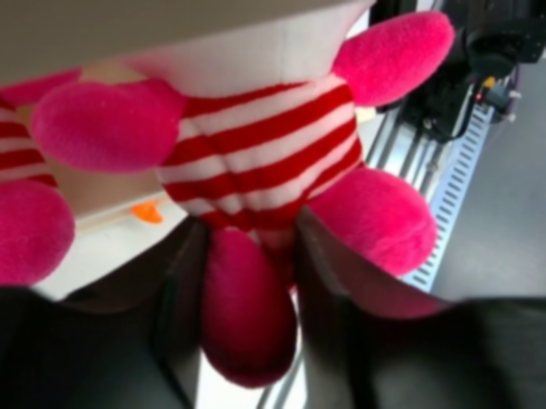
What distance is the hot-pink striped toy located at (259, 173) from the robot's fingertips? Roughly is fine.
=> 3 cm
